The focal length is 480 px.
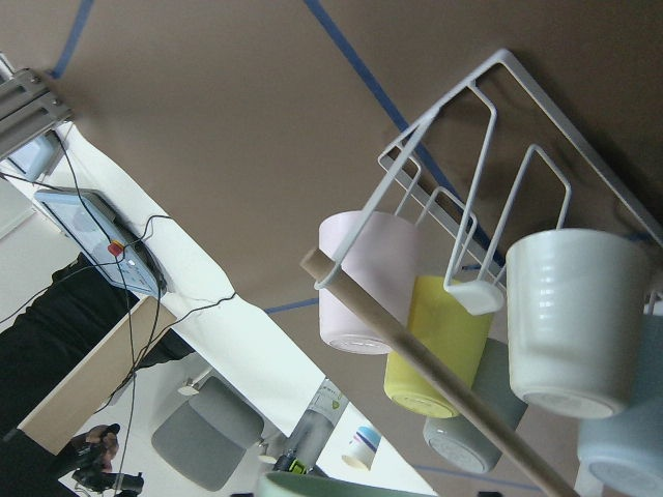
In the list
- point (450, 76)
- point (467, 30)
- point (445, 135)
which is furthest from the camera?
point (445, 135)

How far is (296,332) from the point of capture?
2.302 ft

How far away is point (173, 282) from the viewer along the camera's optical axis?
1.025 metres

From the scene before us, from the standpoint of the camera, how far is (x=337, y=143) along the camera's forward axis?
45.3 centimetres

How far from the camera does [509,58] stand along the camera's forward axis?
31.9 cm

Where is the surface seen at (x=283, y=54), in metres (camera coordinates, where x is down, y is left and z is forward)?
(-0.178, 0.044, 0.435)

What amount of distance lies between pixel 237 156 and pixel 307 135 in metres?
0.115

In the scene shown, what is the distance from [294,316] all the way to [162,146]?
11.12 inches

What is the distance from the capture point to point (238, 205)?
0.597 meters

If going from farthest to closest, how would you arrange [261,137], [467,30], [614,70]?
1. [261,137]
2. [467,30]
3. [614,70]

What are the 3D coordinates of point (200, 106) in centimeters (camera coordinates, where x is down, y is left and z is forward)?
(-16.2, 14.7, 53.8)

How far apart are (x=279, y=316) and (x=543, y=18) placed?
0.499 m

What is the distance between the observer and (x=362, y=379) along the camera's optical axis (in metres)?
0.756

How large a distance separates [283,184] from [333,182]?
71mm

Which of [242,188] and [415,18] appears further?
[242,188]

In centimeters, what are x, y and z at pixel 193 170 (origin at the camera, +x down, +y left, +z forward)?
(-10.3, 17.6, 61.3)

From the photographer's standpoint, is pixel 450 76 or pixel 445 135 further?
pixel 445 135

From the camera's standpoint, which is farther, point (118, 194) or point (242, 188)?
point (118, 194)

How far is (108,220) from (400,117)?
2.535 ft

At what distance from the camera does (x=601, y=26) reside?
0.282m

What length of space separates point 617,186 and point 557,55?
9.6 cm

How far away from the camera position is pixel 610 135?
308mm

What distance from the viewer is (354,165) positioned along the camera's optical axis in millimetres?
452
